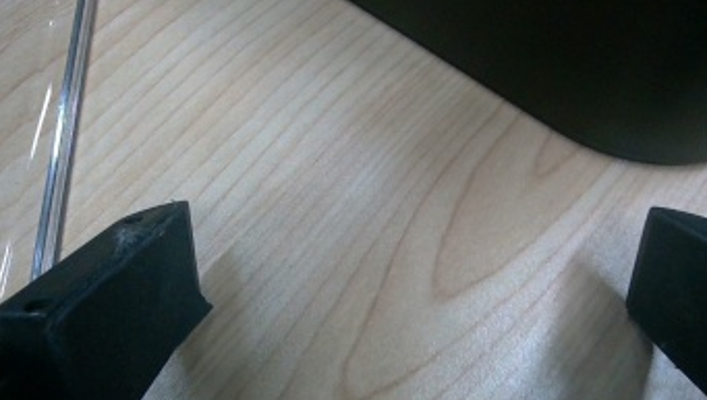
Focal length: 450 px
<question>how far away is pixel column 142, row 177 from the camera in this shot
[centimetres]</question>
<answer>Its depth is about 11.0 centimetres.</answer>
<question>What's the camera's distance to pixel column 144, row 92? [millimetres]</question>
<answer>That's 122 millimetres.</answer>
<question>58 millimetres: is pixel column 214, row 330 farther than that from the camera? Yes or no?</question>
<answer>yes</answer>
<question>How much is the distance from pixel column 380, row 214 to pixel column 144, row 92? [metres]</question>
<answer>About 0.072 metres.</answer>
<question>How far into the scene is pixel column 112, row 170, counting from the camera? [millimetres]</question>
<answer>Maybe 111 millimetres.</answer>
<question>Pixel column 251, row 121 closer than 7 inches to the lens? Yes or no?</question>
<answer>yes</answer>
